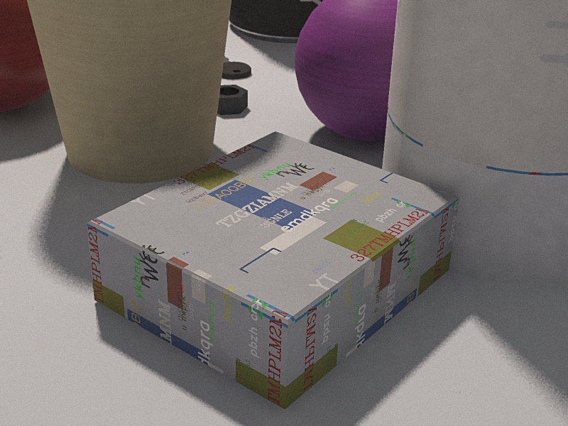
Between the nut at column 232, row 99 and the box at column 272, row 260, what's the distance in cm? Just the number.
17.1
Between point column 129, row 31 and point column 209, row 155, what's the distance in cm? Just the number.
7.4
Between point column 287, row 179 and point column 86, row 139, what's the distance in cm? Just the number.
9.2
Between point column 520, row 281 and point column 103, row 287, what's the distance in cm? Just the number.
13.4
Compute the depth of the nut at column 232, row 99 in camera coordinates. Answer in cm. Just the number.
39.1
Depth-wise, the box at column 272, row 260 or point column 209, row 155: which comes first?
box at column 272, row 260
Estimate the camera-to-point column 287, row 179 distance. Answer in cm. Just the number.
27.7
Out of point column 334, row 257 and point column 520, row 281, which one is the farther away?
point column 520, row 281
